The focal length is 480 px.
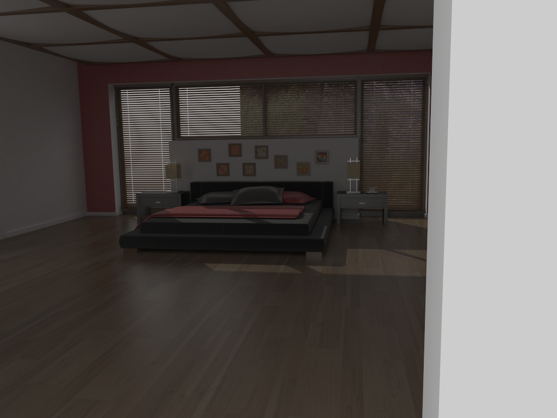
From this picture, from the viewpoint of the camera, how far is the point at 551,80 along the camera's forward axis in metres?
0.80

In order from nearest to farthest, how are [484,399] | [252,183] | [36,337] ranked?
1. [484,399]
2. [36,337]
3. [252,183]

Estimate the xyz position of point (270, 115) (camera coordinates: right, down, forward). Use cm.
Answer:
(-12, -145, 743)

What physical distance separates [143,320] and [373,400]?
5.48 feet

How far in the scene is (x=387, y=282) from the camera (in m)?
3.93

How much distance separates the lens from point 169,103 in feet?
25.2

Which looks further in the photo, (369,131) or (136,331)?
(369,131)

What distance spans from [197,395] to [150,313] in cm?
120

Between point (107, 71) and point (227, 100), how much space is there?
6.34ft

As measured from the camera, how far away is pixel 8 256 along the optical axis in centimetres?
507

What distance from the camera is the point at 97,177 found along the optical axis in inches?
309

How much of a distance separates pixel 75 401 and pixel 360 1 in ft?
12.5

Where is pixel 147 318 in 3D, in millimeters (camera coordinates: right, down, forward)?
(-870, 725, 3208)

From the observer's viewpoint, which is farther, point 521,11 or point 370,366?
point 370,366

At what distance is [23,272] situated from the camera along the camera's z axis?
14.4 feet

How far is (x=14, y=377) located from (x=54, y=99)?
18.4ft

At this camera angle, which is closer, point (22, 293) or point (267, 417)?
point (267, 417)

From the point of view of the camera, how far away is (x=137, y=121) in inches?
309

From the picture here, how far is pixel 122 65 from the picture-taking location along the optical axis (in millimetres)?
7516

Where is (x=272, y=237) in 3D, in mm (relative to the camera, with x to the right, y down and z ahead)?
(-64, 291, 4913)

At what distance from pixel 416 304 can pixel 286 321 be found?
38.1 inches

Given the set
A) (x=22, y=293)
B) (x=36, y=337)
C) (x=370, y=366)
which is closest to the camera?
(x=370, y=366)

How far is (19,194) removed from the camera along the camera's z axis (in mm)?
6330
